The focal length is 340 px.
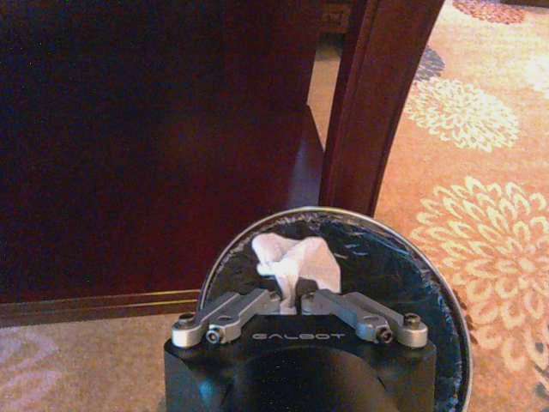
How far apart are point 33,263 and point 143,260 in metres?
0.16

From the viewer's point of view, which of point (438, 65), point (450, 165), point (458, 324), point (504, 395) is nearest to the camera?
point (458, 324)

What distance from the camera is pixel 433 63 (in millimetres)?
1101

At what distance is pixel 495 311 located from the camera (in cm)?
55.4

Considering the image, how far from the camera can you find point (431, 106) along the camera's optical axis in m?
0.94

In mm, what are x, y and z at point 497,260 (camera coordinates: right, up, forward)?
(418, -96, 615)

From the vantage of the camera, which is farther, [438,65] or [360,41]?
[438,65]

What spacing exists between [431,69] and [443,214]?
62.4 centimetres

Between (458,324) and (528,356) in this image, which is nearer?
(458,324)

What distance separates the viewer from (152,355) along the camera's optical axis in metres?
0.50

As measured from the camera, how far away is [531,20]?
54.29 inches

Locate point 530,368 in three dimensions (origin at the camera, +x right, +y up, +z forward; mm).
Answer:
(390, -240, 500)

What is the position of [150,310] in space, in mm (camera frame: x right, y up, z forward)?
(-189, -160, 525)

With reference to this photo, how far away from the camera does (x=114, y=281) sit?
504 mm

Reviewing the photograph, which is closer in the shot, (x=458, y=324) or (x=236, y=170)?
(x=458, y=324)

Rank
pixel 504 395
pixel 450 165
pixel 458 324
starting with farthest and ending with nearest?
pixel 450 165, pixel 504 395, pixel 458 324

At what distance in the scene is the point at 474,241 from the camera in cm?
64.2

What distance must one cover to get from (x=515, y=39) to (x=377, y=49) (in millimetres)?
1360

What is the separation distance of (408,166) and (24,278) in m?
0.77

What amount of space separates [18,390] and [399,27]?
644mm

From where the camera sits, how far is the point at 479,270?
601mm

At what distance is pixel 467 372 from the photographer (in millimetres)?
255

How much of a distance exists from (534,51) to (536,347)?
1162 millimetres
